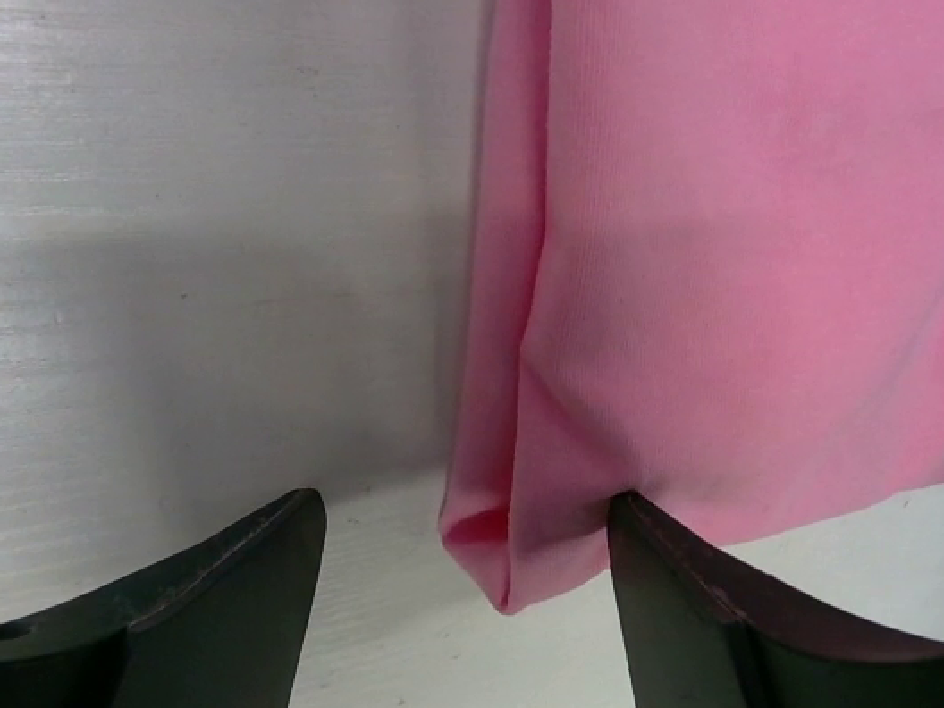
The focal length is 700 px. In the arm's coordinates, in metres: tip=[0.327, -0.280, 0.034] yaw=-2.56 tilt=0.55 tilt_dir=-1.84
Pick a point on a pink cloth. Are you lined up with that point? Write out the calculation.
Pink cloth: at (775, 233)
Going straight down, the gripper lands at: (456, 489)
Offset right in the picture ≈ 0.061 m
Offset up in the picture ≈ 0.054 m
Picture right, in the arm's axes = (cos(yaw), sin(yaw)) = (cos(-2.56), sin(-2.56)) = (-0.836, -0.549)
Picture up, in the arm's axes = (-sin(yaw), cos(yaw)) = (0.549, -0.836)
Move = offset right × picture right + offset up × picture up = 0.061 × (-0.836, -0.549) + 0.054 × (0.549, -0.836) = (-0.021, -0.079) m
Target = tip + move = (0.327, -0.280) + (-0.021, -0.079) = (0.306, -0.359) m
Length of the move = √((-0.021)² + (-0.079)²) = 0.082 m
Lined up (within 0.02 m)? 0.082 ≥ 0.02, so no
